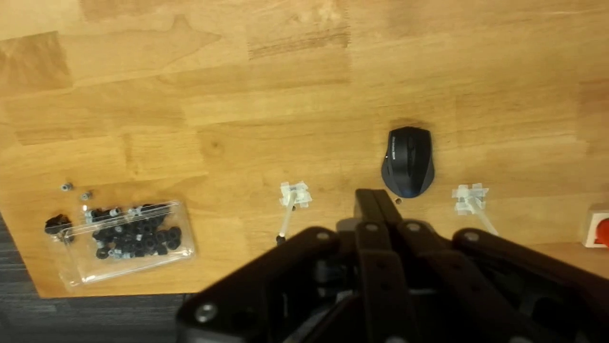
Does the computer mouse fall inside the right half of the frame? -> Yes
If this photo were flipped left-to-right, on which side would the computer mouse appear, right or left? -> Left
